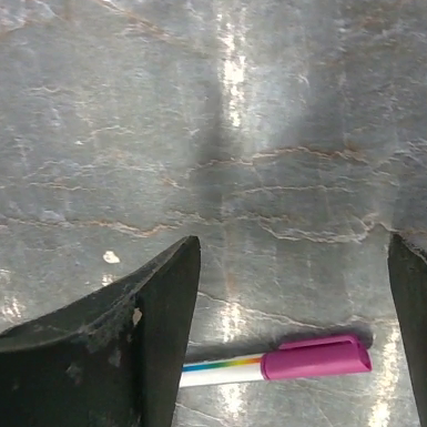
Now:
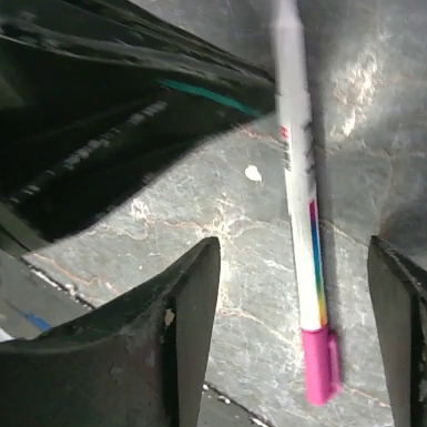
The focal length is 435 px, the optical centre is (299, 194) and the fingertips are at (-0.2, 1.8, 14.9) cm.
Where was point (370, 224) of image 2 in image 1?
[221, 280]
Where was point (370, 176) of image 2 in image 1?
[210, 242]
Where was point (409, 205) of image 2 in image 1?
[246, 259]
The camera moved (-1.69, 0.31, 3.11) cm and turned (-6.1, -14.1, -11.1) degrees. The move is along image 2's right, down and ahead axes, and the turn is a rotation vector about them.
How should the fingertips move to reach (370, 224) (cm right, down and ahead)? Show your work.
In image 1: (221, 280)
Lens distortion: small
With the camera's turn undone = (221, 280) rotated by (6.1, 14.1, 11.1) degrees = (318, 226)
Parallax in x = 318 - 370 = -52 px
Pixels from centre = 318 - 299 = 19 px
Depth = (focal length × move right - pixels from centre × move ahead) / parallax = (435 × (-1.69) - 19 × 3.11) / (-52) = (-735.15 - 59.09) / (-52) = -794.24 / (-52) = 15.3 cm
Right of the camera = (x - centre x) × depth / focal length = (370 - 299) × 15.3 / 435 = 2.5 cm
Down from the camera = (y - centre y) × depth / focal length = (224 - 194) × 15.3 / 435 = 1.1 cm
Offset = (right, down, depth) - fingertips = (2.5, 1.1, 15.3) - (-0.2, 1.8, 14.9) = (2.7, -0.7, 0.4) cm
Would closing now pinch that exact spot? maybe
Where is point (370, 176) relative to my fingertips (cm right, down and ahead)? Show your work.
In image 1: (210, 242)
Lens distortion: small
With the camera's turn undone = (210, 242) rotated by (6.1, 14.1, 11.1) degrees = (315, 188)
Parallax in x = 315 - 370 = -55 px
Pixels from centre = 315 - 299 = 16 px
Depth = (focal length × move right - pixels from centre × move ahead) / parallax = (435 × (-1.69) - 16 × 3.11) / (-55) = (-735.15 - 49.76) / (-55) = -784.91 / (-55) = 14.3 cm
Right of the camera = (x - centre x) × depth / focal length = (370 - 299) × 14.3 / 435 = 2.3 cm
Down from the camera = (y - centre y) × depth / focal length = (176 - 194) × 14.3 / 435 = -0.6 cm
Offset = (right, down, depth) - fingertips = (2.3, -0.6, 14.3) - (-0.2, 1.8, 14.9) = (2.5, -2.4, -0.6) cm
Would closing now pinch that exact spot? no
